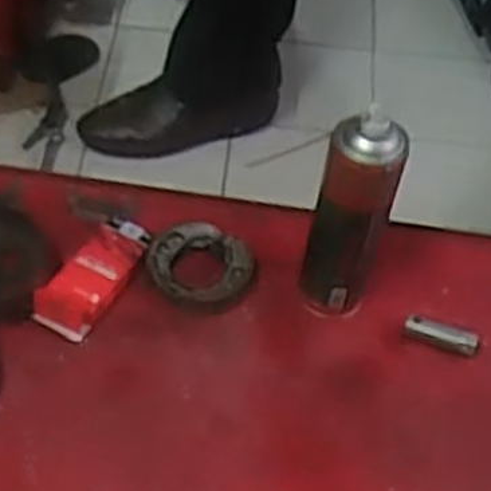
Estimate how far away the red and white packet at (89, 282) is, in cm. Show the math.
Edge pixels: (133, 222), (50, 329)
True span ~ 13.2 cm
Span in pixels = sqrt((133 - 50)**2 + (329 - 222)**2) = 135 px
Focal length ~ 960 px
Depth = focal length * true span / span in pixels = 960 * 13.2 / 135 = 93.9 cm
